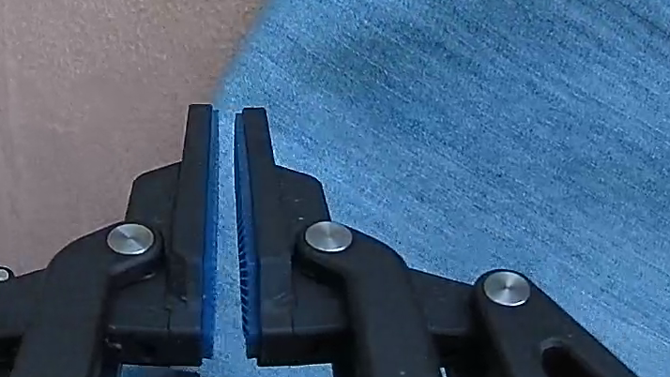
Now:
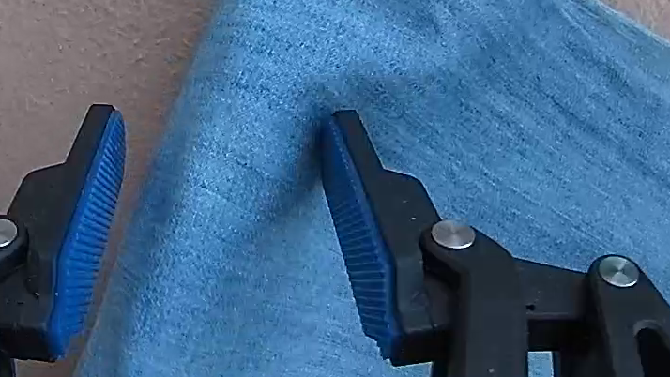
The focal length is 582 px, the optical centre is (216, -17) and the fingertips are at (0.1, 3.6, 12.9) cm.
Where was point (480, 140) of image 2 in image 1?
[558, 50]
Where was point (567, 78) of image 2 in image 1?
out of view
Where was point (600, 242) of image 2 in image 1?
out of view
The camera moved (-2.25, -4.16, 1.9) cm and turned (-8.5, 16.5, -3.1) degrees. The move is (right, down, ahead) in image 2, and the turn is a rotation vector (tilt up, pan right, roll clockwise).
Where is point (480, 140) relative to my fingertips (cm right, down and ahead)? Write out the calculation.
Same point in image 1: (558, 50)
Lens distortion: significant, but it mostly cancels in the depth
With the camera's turn undone = (558, 50) rotated by (8.5, -16.5, 3.1) degrees = (357, -28)
Parallax in y = -28 - 140 = -168 px
Pixels from centre = -28 - (-17) = -11 px
Depth = (focal length * move down - pixels from centre * move ahead) / parallax = (582 * (-4.16) - (-11) * 1.9) / (-168) = (-2421.12 - (-20.9)) / (-168) = -2400.22 / (-168) = 14.3 cm
Right of the camera: about 7.2 cm
Down from the camera: about 4.3 cm
Offset = (right, down, depth) - fingertips = (7.2, 4.3, 14.3) - (0.1, 3.6, 12.9) = (7.1, 0.7, 1.4) cm
Between the fingers? no
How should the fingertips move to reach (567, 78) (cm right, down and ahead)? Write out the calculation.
Same point in image 1: out of view, so can't triangulate
Estimated depth: about 14.5 cm
Right of the camera: about 10.2 cm
Down from the camera: about 2.8 cm
Offset = (right, down, depth) - fingertips = (10.2, 2.8, 14.5) - (0.1, 3.6, 12.9) = (10.1, -0.8, 1.6) cm
Between the fingers? no
